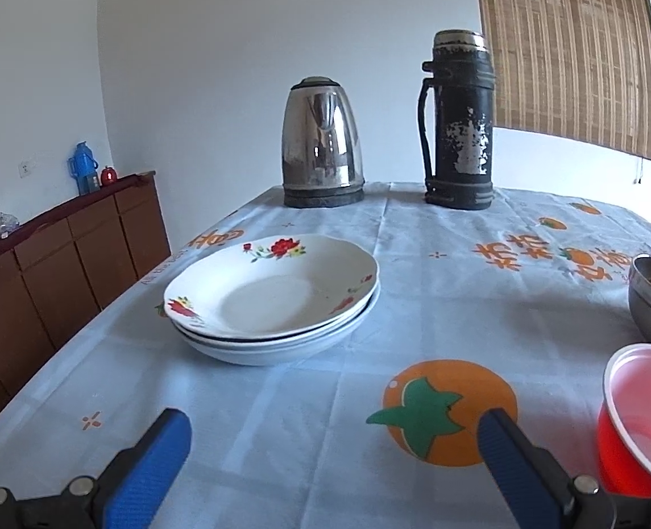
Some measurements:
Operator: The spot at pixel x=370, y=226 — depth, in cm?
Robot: I'd estimate 51.4 cm.
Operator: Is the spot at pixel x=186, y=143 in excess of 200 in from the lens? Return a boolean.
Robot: false
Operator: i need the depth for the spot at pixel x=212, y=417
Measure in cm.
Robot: Estimated at 19.9 cm.
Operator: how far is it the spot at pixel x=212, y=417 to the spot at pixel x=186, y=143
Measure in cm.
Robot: I get 227.9 cm.
